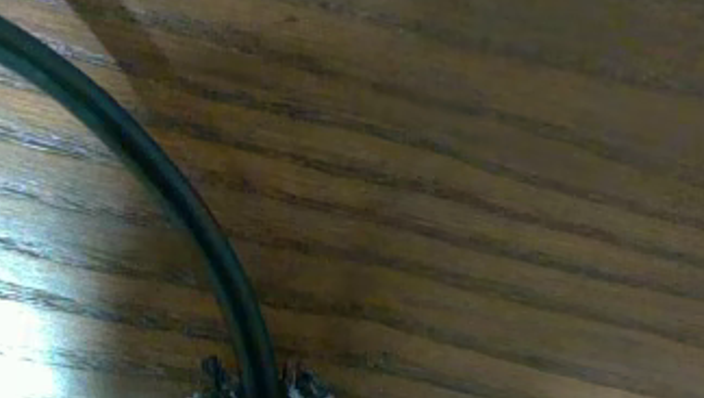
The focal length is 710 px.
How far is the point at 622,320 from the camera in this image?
0.345 ft

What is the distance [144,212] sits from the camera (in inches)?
3.48

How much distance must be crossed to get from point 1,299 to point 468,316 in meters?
0.06

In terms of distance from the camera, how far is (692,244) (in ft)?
0.34

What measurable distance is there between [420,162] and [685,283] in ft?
0.14

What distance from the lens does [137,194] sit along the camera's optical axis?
8.8 cm

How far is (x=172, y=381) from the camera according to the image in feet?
0.31

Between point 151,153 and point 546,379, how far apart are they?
2.52 inches

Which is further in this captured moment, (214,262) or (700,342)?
(700,342)

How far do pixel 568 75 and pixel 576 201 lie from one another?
0.02m

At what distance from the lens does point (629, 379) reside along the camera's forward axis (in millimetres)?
107

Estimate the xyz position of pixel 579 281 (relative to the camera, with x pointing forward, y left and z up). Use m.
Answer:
(0.103, -0.031, -0.011)

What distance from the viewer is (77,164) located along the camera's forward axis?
3.37 inches

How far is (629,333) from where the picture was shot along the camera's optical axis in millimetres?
106

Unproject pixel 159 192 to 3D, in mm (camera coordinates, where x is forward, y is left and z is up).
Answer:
(84, 24, 1)

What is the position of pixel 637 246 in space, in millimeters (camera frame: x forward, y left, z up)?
(103, -39, -7)

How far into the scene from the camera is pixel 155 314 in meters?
0.09

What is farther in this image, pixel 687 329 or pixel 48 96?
pixel 687 329

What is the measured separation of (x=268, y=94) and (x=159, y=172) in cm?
1.7
